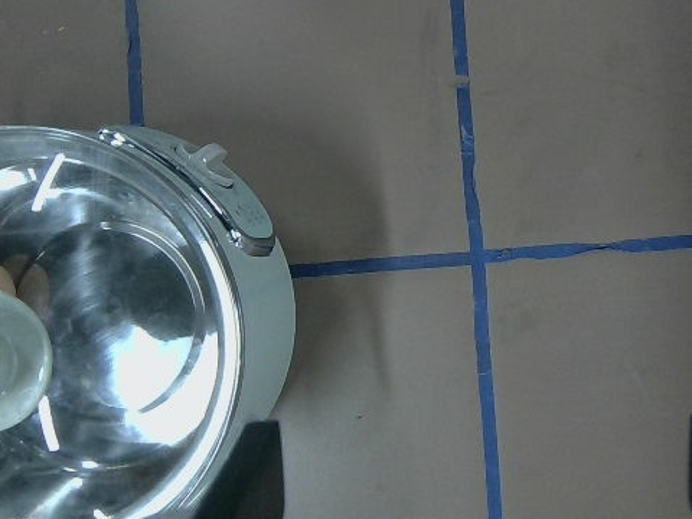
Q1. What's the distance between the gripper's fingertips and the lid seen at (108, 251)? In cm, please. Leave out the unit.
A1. 36.2

